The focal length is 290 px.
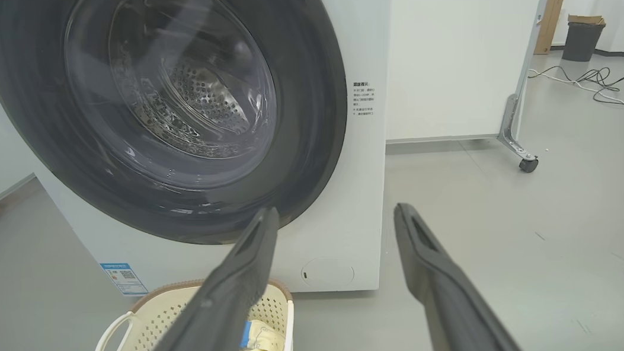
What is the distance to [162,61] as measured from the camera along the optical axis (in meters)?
0.438

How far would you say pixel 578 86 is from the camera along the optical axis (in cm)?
167.6

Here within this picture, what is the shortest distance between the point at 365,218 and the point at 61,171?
1.587 ft

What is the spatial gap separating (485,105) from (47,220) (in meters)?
1.592

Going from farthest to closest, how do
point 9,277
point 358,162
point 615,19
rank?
point 615,19 → point 9,277 → point 358,162

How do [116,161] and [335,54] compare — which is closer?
[335,54]

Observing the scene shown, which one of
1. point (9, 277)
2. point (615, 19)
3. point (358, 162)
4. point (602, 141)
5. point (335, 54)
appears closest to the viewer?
point (335, 54)

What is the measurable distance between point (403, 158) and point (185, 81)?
0.900 metres

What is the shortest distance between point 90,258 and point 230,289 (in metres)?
1.001

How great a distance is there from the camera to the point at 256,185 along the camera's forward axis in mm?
466

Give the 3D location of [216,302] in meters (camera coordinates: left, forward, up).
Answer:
(0.023, 0.072, -0.030)

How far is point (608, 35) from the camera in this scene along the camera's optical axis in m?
2.253

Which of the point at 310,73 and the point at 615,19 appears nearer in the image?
the point at 310,73

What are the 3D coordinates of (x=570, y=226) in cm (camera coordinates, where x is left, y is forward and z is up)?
(-71.2, 74.2, -14.0)

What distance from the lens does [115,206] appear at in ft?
1.629

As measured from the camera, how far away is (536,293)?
596mm

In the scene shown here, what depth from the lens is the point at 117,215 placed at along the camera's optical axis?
1.664 feet

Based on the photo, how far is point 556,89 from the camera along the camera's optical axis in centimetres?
166.7

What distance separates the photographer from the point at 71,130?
1.480ft

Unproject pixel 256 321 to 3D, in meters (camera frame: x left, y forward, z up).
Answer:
(0.099, 0.543, -0.265)

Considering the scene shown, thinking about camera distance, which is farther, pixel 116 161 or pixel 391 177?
pixel 391 177

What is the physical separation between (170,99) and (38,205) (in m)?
1.076

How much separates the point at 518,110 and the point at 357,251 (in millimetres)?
945
